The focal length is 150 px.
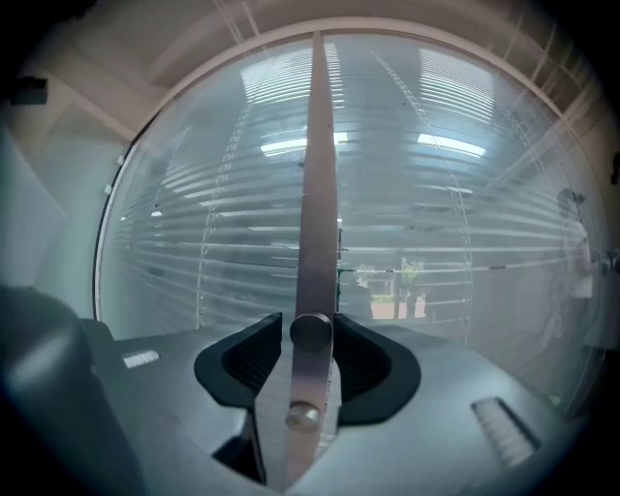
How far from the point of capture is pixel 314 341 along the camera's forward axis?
0.324ft

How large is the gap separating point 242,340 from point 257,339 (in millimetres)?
13

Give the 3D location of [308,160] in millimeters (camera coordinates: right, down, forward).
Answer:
(0, -78, 127)

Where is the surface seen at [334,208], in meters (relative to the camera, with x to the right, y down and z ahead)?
(0.022, -0.029, 0.118)

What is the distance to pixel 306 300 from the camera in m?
0.11

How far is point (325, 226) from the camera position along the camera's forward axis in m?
0.12

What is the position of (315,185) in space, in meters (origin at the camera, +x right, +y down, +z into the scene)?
(0.006, -0.051, 0.122)

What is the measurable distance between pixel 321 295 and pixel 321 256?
31 millimetres

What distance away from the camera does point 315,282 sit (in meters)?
0.11

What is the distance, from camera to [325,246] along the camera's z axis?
0.375 feet

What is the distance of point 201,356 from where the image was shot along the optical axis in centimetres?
4.1

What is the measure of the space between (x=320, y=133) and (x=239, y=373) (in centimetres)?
19.7

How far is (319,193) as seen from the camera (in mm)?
121

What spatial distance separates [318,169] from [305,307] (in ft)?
0.39

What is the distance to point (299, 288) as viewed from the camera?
4.33 inches

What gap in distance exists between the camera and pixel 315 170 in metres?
0.12
